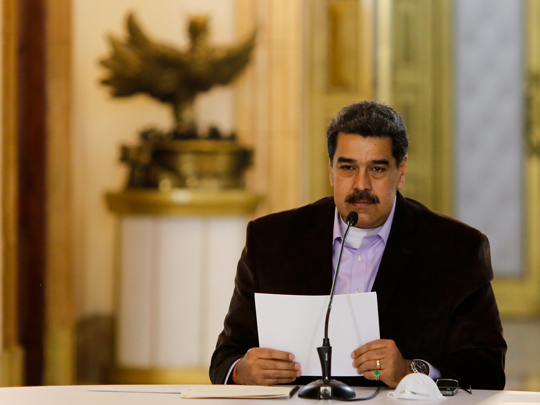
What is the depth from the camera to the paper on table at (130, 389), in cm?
621.6
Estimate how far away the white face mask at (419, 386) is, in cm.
613.2
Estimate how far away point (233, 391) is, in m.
6.161
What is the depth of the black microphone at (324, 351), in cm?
613.1
